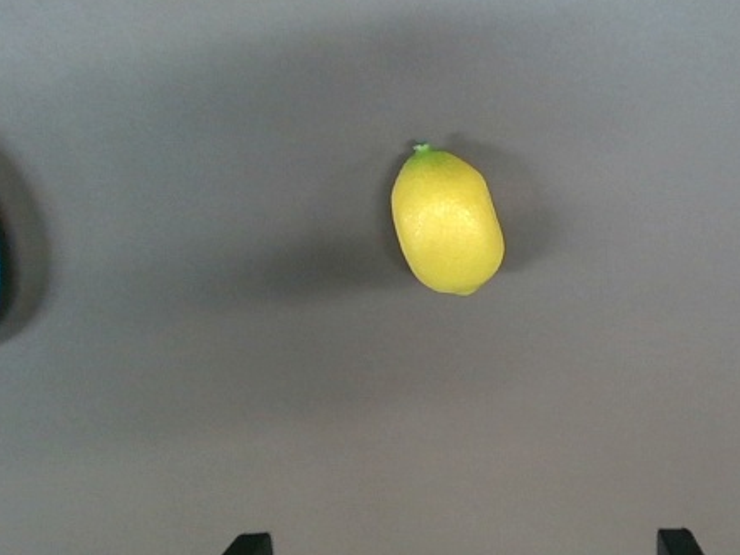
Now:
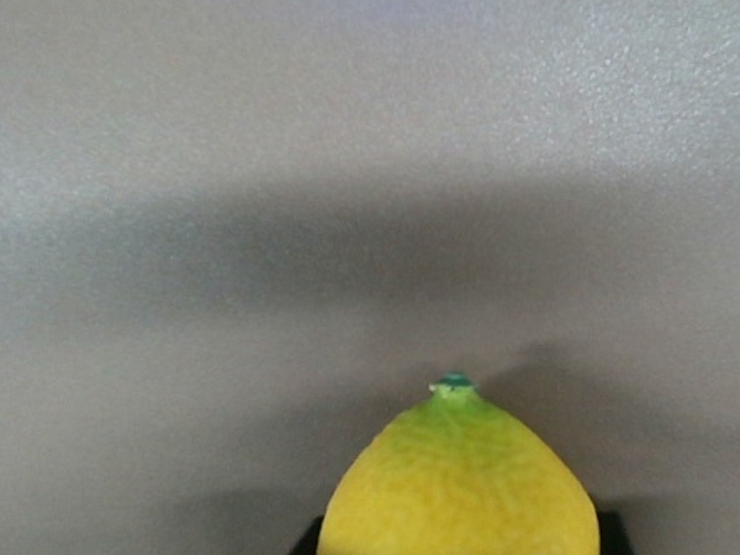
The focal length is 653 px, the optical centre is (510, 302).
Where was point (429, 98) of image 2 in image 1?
[421, 30]
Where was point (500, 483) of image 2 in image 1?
[448, 172]
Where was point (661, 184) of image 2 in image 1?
[511, 66]
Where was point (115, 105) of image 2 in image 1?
[295, 27]
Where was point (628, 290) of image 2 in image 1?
[498, 108]
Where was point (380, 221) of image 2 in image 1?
[402, 78]
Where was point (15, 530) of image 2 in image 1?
[250, 206]
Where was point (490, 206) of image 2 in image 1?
[445, 73]
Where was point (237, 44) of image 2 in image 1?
[346, 5]
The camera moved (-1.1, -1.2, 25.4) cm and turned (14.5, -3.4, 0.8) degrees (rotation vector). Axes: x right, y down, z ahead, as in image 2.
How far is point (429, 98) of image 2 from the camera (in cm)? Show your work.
In image 1: (421, 30)
Lens distortion: small
With the camera's turn undone = (421, 30) rotated by (-14.5, 3.4, -0.8) degrees = (463, 211)
Disparity in y = 211 - 98 = 113 px
Pixels from centre = 211 - 302 = -91 px
Depth = (focal length × move down - pixels from centre × move ahead) / disparity = (653 × (-1.2) - (-91) × 25.4) / 113 = (-783.6 - (-2311.4)) / 113 = 1527.8 / 113 = 13.5 cm
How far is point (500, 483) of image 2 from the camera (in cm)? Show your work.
In image 1: (448, 172)
Lens distortion: small
With the camera's turn undone = (448, 172) rotated by (-14.5, 3.4, -0.8) degrees = (487, 340)
Disparity in y = 340 - 483 = -143 px
Pixels from centre = 340 - 302 = 38 px
Depth = (focal length × move down - pixels from centre × move ahead) / disparity = (653 × (-1.2) - 38 × 25.4) / (-143) = (-783.6 - 965.2) / (-143) = -1748.8 / (-143) = 12.2 cm
